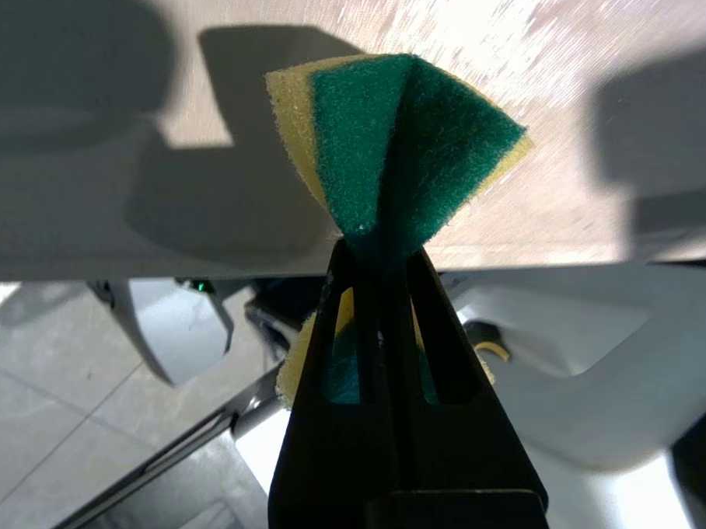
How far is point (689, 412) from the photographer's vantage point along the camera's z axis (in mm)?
205

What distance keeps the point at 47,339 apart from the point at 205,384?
41.6 cm

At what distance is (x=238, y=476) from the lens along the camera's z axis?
0.369 m

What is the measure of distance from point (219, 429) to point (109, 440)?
1125 mm

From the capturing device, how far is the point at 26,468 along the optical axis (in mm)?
1200

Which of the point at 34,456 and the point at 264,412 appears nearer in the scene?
the point at 264,412

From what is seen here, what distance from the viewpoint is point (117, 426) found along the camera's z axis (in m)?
1.287

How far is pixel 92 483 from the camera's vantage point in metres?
1.294

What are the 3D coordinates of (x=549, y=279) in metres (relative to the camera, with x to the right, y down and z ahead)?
(0.135, 0.010, 0.353)

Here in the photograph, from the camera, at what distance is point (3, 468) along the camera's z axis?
1.176 m

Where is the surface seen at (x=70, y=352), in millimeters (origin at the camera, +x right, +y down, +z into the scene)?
(-669, 208, 1165)

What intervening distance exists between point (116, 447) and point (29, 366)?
32.7 centimetres

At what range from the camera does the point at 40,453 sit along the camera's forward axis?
1.207 m

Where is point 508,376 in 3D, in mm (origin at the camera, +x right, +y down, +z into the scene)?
(127, 92, 417)

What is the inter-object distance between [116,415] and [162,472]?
1071 millimetres

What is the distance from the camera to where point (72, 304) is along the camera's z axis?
1130mm

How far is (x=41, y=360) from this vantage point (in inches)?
44.85

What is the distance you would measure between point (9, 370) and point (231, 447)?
40.36 inches

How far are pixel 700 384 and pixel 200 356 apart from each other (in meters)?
0.950
